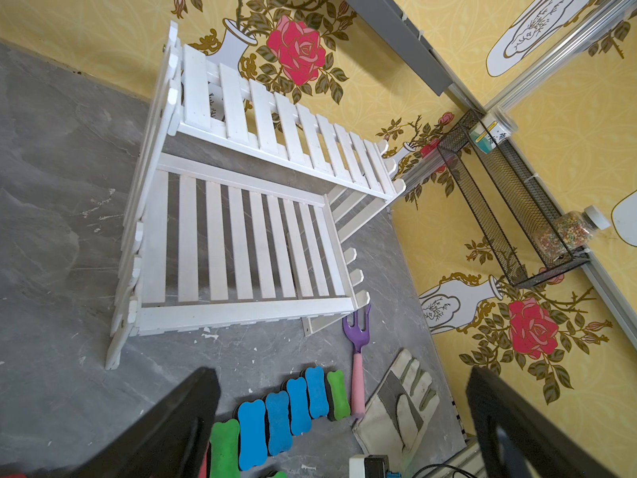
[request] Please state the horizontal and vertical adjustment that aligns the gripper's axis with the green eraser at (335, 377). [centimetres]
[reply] 0.5 centimeters left and 34.9 centimeters down
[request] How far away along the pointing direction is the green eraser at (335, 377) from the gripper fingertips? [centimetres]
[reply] 25.6 centimeters
